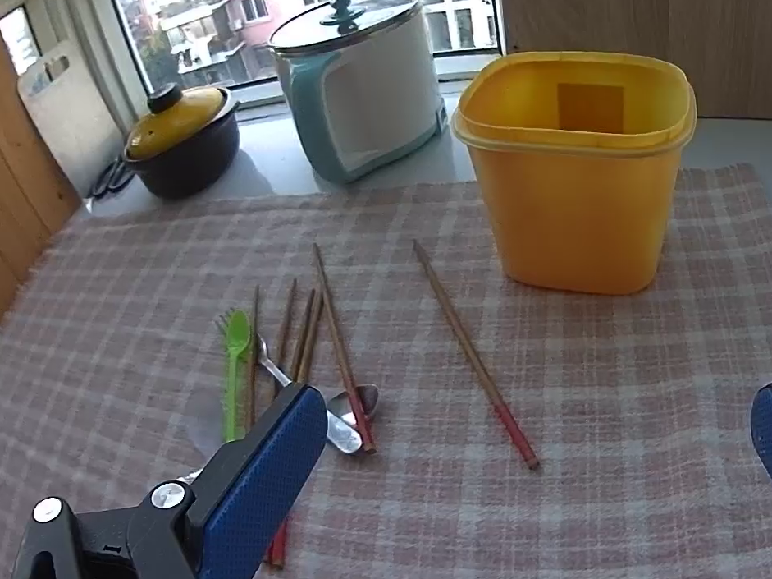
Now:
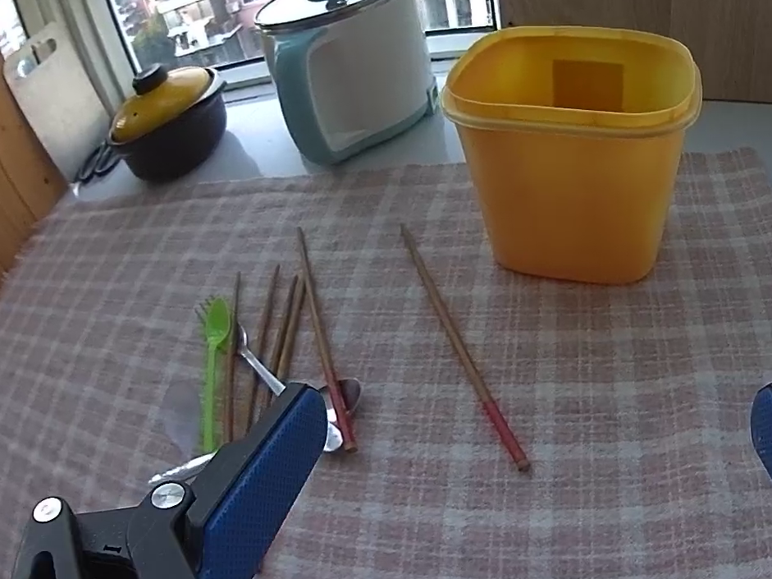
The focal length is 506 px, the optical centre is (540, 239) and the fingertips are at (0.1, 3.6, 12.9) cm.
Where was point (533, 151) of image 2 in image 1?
[540, 171]
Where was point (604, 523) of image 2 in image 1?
[610, 516]
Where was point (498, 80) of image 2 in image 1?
[506, 104]
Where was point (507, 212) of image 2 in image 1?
[516, 228]
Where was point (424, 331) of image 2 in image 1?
[438, 340]
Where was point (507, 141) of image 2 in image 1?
[516, 162]
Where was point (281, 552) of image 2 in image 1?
[303, 549]
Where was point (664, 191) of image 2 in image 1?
[664, 207]
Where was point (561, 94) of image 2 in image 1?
[566, 117]
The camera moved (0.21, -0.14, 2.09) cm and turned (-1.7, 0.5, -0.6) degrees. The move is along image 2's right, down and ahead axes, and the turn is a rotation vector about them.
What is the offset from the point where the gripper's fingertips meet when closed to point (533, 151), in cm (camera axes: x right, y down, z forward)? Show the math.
Match in image 1: (540, 171)
Lens distortion: small
Without the rotation = (540, 171) rotated by (1.7, -0.5, 0.6) degrees = (536, 156)
Disparity in y = 156 - 151 = 5 px, too small to triangulate
Estimated depth ≈ 26.1 cm
Right of the camera = (x - centre x) * depth / focal length = (533 - 540) * 26.1 / 506 = -0.4 cm
Down from the camera = (y - centre y) * depth / focal length = (151 - 239) * 26.1 / 506 = -4.5 cm
From the fingertips = (right, down, depth) - fingertips = (-0.4, -4.5, 26.1) - (0.1, 3.6, 12.9) = (-0.5, -8.1, 13.2) cm
Between the fingers? no
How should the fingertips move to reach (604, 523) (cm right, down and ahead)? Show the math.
Match in image 1: (610, 516)
Lens distortion: large, but it has little effect on this depth
Without the rotation = (610, 516) rotated by (1.7, -0.5, 0.6) degrees = (602, 497)
Disparity in y = 497 - 523 = -26 px
Pixels from centre = 497 - 239 = 258 px
Depth = (focal length * move down - pixels from centre * move ahead) / disparity = (506 * (-0.14) - 258 * 2.09) / (-26) = (-70.84 - 539.22) / (-26) = -610.06 / (-26) = 23.5 cm
Right of the camera ≈ 3.3 cm
Down from the camera ≈ 14.9 cm
From the fingertips = (right, down, depth) - fingertips = (3.3, 14.9, 23.5) - (0.1, 3.6, 12.9) = (3.2, 11.3, 10.6) cm
Between the fingers? no
